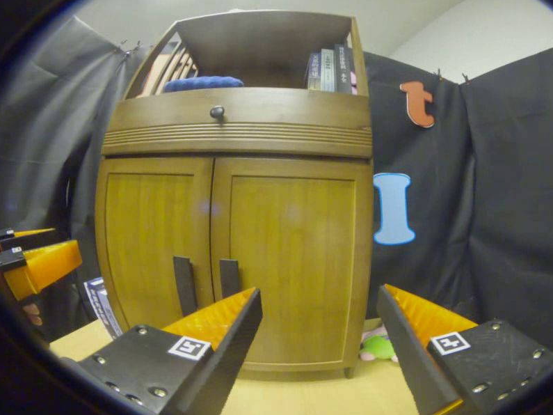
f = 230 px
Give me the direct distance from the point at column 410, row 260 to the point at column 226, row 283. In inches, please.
30.5
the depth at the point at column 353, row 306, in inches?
14.6
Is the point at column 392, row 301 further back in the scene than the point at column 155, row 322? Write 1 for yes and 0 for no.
0
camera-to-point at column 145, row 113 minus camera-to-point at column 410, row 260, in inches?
-15.9
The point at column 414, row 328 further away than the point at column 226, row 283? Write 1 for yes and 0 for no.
0
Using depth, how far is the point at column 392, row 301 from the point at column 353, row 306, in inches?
12.1
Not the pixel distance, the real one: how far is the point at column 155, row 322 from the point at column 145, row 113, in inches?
19.5
